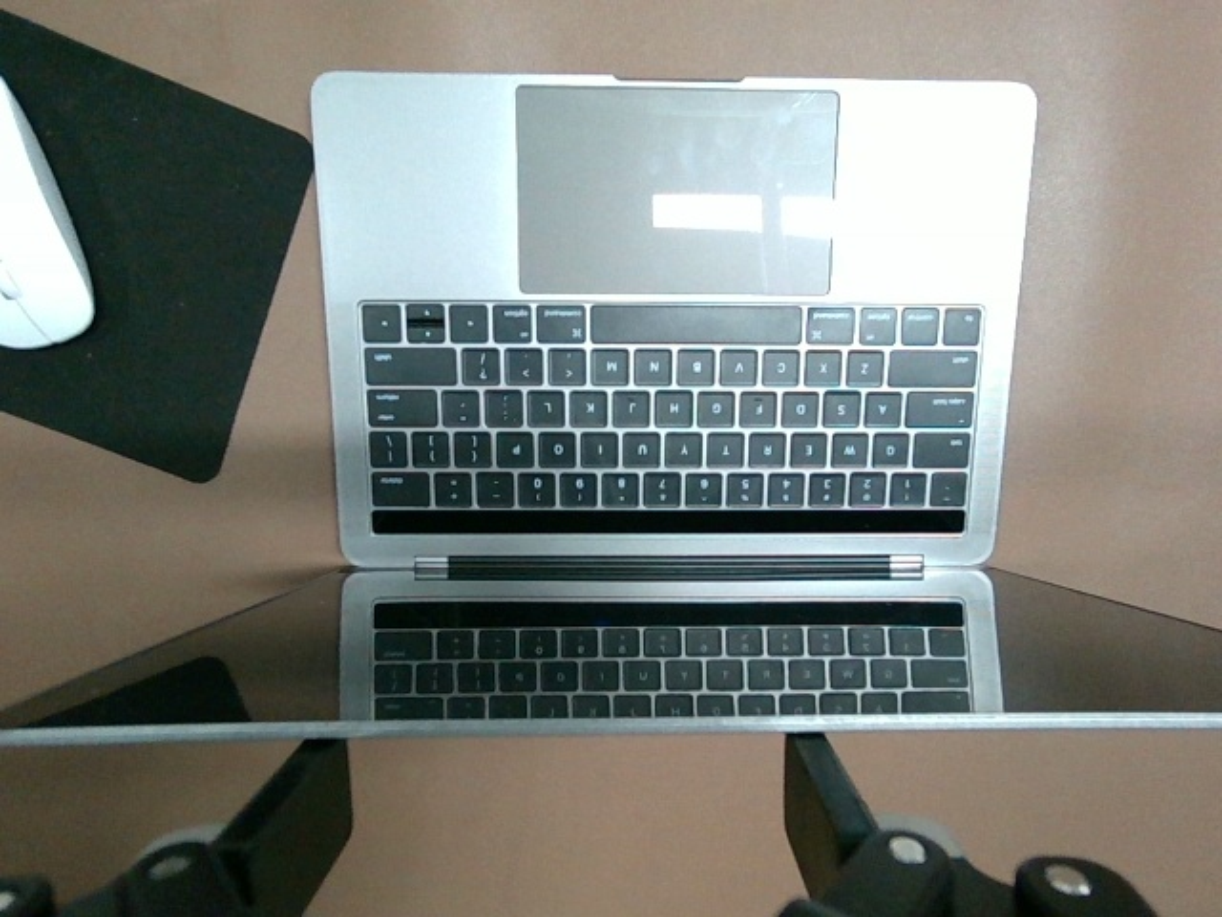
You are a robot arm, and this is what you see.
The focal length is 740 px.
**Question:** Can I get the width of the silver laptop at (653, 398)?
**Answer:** 301 mm

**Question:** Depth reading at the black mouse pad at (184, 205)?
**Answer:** 315 mm

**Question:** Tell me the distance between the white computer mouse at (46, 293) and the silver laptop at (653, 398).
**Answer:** 257 mm

